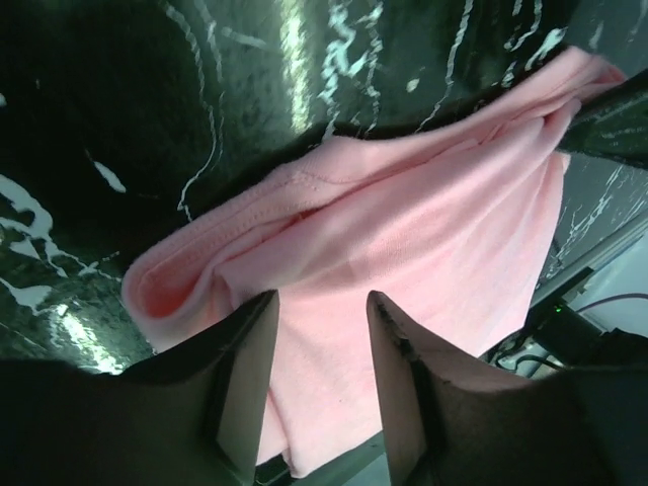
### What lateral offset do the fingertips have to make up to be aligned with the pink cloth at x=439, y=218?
4.7 cm right

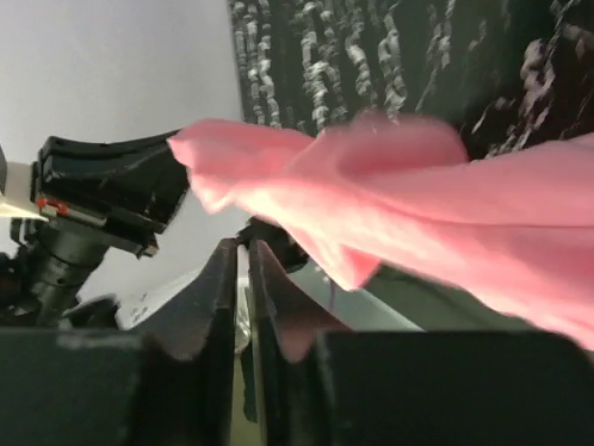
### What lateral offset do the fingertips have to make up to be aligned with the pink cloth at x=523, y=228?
8.6 cm right

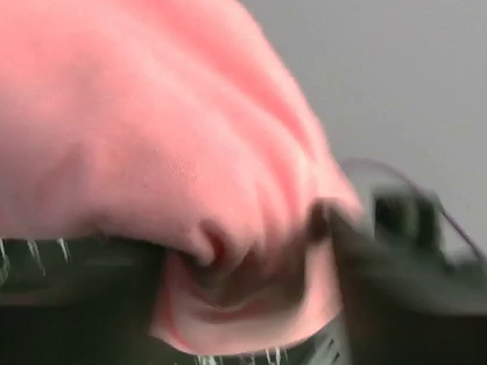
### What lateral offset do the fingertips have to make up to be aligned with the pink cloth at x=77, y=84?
4.0 cm left

